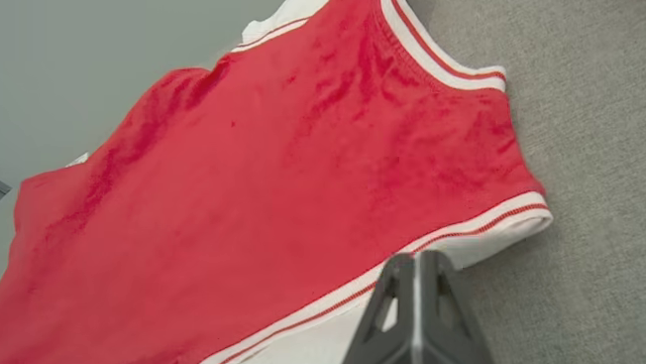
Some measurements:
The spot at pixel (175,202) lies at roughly 13.1in from the camera.
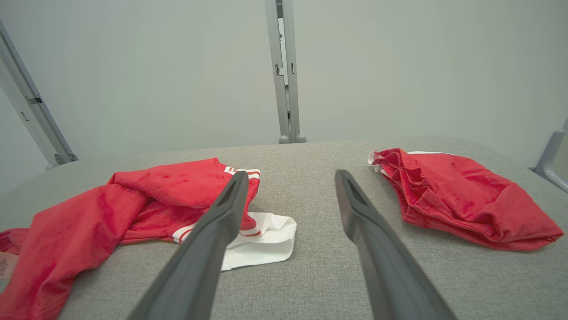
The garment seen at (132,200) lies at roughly 11.4in from the camera.
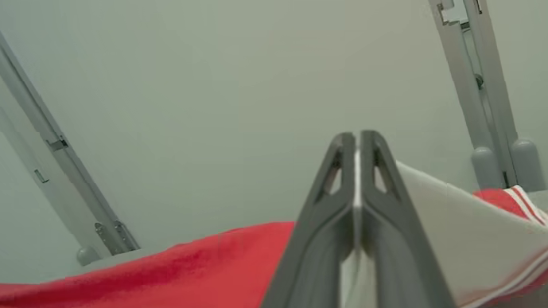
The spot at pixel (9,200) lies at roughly 37.1in from the camera.
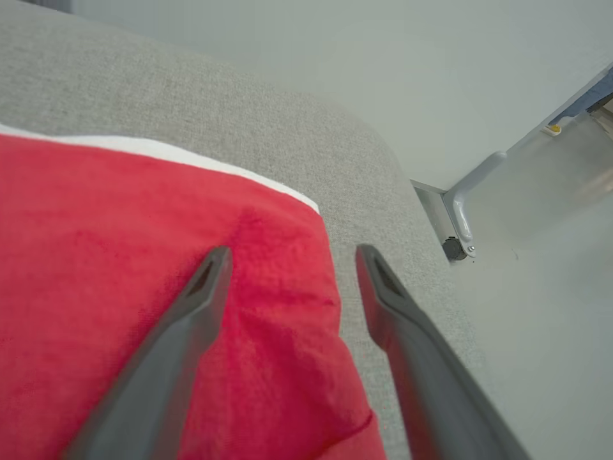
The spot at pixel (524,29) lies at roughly 23.4in from the camera.
